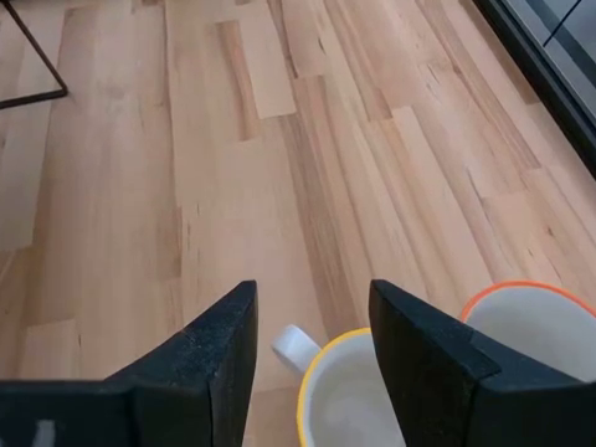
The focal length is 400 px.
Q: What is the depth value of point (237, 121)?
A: 0.432 meters
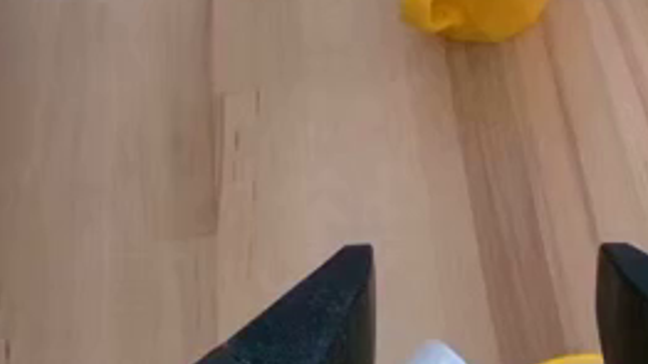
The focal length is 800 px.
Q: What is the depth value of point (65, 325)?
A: 0.354 meters
